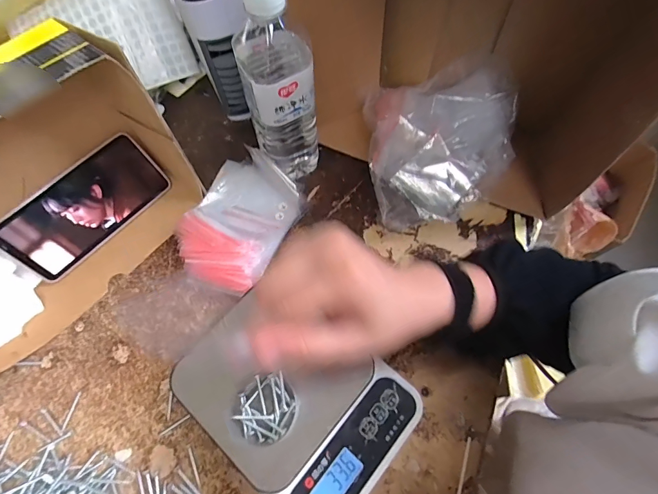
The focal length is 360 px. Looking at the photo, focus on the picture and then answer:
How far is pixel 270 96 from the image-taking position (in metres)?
0.322

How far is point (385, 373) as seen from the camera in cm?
32.9

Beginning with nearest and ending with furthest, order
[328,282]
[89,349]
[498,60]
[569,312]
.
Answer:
[328,282], [569,312], [89,349], [498,60]

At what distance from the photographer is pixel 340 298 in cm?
19.0

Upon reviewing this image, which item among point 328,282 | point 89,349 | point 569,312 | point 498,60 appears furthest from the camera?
point 498,60

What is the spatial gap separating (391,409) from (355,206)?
0.222m

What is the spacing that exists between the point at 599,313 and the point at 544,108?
0.306 meters

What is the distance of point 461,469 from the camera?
31.3 cm

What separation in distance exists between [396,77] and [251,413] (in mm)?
429

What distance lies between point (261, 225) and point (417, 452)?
265 mm

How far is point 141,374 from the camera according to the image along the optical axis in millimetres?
353

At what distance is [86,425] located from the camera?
33.7 cm

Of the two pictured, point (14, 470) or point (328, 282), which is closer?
point (328, 282)

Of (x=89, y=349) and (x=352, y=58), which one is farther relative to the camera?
(x=352, y=58)

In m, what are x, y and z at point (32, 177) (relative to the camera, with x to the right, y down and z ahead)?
(-0.292, -0.068, 0.359)

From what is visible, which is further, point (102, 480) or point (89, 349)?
point (89, 349)

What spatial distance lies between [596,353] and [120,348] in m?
0.418

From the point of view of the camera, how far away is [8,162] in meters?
0.335

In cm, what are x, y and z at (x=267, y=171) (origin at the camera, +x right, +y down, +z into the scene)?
(-7.2, -8.9, 42.9)

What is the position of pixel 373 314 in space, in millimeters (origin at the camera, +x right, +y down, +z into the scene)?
(25, 38, 203)

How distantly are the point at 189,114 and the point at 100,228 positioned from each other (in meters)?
0.197

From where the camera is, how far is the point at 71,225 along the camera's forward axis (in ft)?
1.258

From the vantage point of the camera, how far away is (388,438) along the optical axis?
308 millimetres
